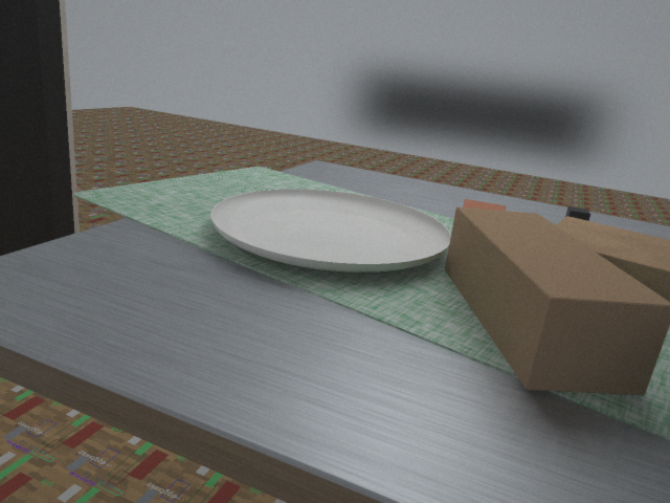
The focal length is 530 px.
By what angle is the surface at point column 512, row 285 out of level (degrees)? 90 deg
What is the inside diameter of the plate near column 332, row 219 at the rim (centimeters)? 25.2 centimetres
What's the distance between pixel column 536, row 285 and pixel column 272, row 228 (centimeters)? 31.6 centimetres
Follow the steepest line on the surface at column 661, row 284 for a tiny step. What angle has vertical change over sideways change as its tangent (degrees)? 90 deg
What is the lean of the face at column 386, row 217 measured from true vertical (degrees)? 74 deg
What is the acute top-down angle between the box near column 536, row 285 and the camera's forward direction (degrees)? 6 deg
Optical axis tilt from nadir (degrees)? 70 deg
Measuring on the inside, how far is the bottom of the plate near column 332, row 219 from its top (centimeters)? 1.8 centimetres
